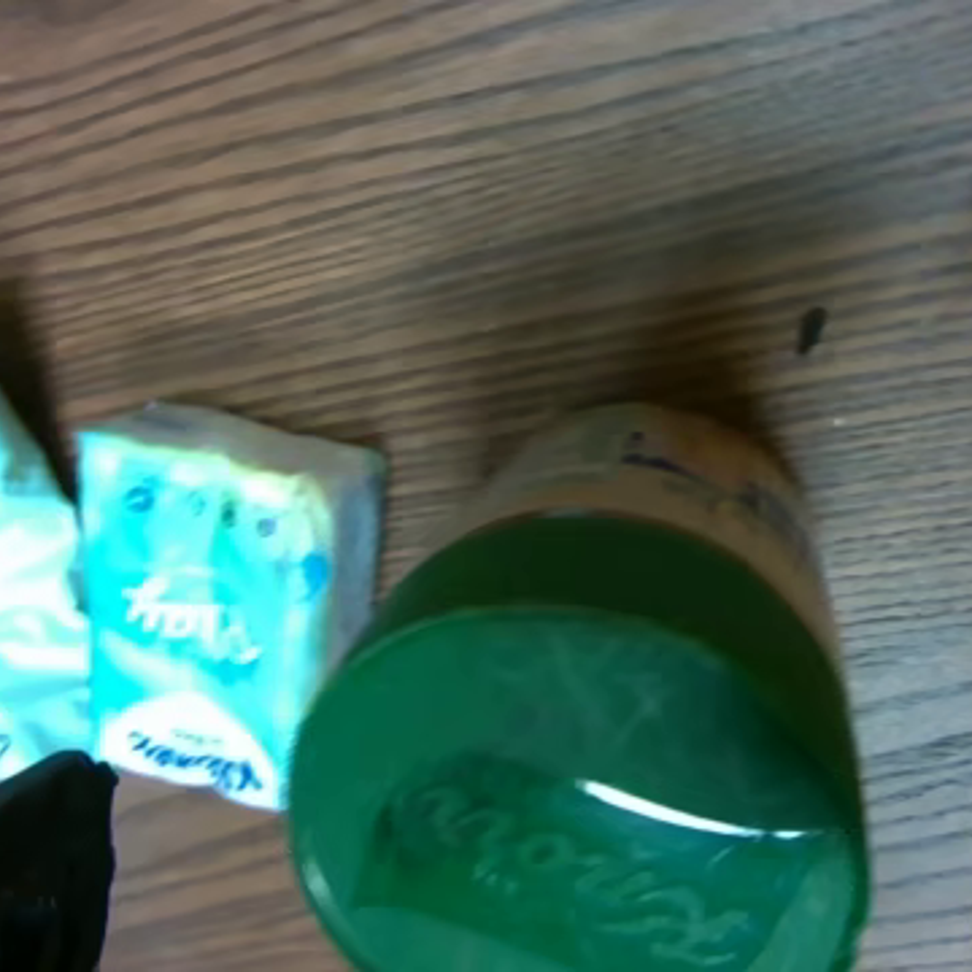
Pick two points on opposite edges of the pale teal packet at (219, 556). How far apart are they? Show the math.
Physical span ≈ 7.5 cm
Edges: (187, 783), (239, 420)
Apparent span = sqrt((239 - 187)^2 + (783 - 420)^2) = 367 px
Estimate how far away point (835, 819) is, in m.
0.088
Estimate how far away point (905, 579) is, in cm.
16.6
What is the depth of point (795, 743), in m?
0.086
